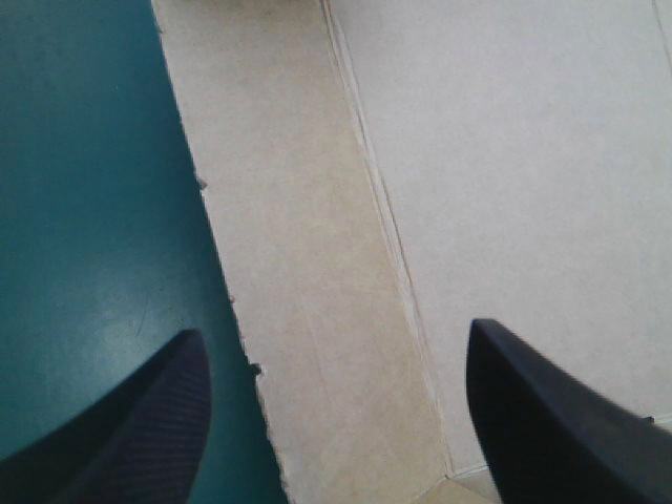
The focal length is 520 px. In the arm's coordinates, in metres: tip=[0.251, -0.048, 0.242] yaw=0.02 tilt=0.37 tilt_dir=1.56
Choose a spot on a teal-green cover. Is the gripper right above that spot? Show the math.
Teal-green cover: pixel (84, 209)
Where the gripper would land: (332, 291)
Error right in the picture ~ -0.138 m
Error up in the picture ~ 0.047 m
Picture right, in the arm's axes = (cos(yaw), sin(yaw)) = (cos(0.02), sin(0.02)) = (1.000, 0.020)
Picture up, in the arm's axes = (-sin(yaw), cos(yaw)) = (-0.020, 1.000)
Move = error right * picture right + error up * picture up = -0.138 * (1.000, 0.020) + 0.047 * (-0.020, 1.000) = (-0.139, 0.044) m
Goal = tip + move = (0.251, -0.048) + (-0.139, 0.044) = (0.112, -0.004) m
Distance to move = sqrt((-0.139)**2 + 0.044**2) = 0.146 m
Lined up (within 0.02 m)? 0.146 >= 0.02, so no
